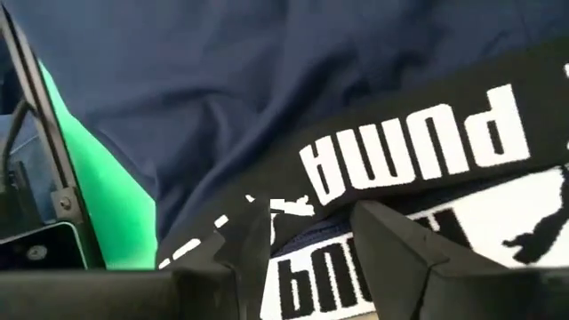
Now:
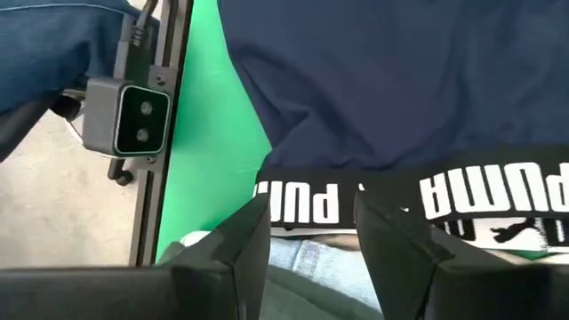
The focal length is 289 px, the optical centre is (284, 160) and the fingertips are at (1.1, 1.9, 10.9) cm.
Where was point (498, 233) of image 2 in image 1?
[520, 247]
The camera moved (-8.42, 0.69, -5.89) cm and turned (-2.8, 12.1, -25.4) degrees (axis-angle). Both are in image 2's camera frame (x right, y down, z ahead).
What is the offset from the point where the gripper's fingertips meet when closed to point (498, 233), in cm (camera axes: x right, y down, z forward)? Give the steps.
Match in image 1: (520, 247)
Lens distortion: small
Without the rotation = (520, 247) rotated by (2.8, -12.1, 25.4) degrees = (384, 291)
Disparity in x = 384 - 498 = -114 px
Pixels from centre = 384 - 284 = 100 px
Depth = (focal length * move right - pixels from centre * move ahead) / disparity = (289 * (-8.42) - 100 * (-5.89)) / (-114) = (-2433.38 - (-589)) / (-114) = -1844.38 / (-114) = 16.2 cm
Right of the camera ≈ 12.2 cm
Down from the camera ≈ 4.1 cm
From the fingertips = (right, down, depth) - fingertips = (12.2, 4.1, 16.2) - (1.1, 1.9, 10.9) = (11.1, 2.2, 5.3) cm
Between the fingers? no
